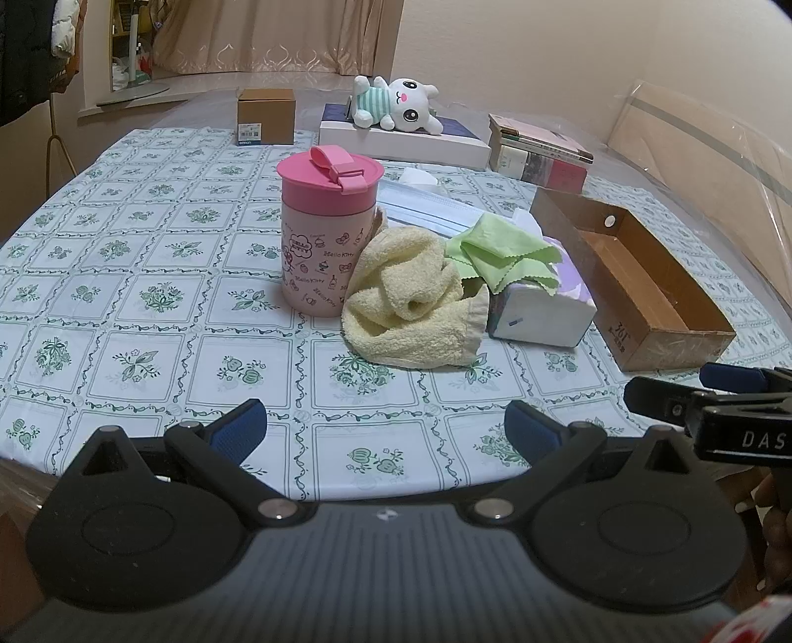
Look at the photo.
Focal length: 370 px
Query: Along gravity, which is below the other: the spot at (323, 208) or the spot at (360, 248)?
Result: the spot at (360, 248)
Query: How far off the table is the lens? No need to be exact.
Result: approximately 10 inches
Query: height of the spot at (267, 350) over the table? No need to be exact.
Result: approximately 0 inches
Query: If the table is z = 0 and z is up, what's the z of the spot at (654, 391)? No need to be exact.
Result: approximately 5 inches
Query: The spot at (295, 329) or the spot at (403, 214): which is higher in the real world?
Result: the spot at (403, 214)
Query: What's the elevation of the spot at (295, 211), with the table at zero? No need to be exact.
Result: approximately 4 inches
